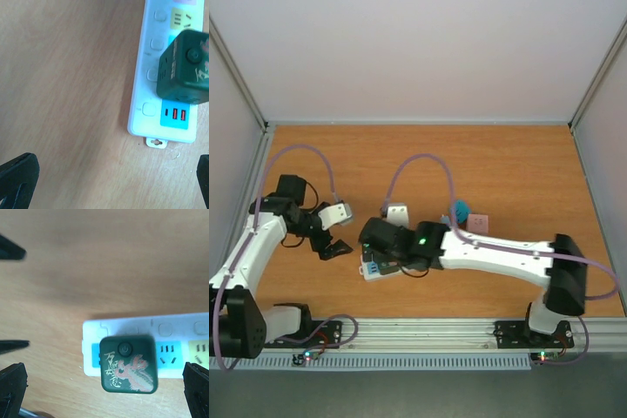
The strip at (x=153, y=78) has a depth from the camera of 0.199m.
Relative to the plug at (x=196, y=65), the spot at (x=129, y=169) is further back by 0.070m.
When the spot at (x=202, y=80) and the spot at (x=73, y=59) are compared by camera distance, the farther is the spot at (x=73, y=59).
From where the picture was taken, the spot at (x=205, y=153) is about 0.215m away.
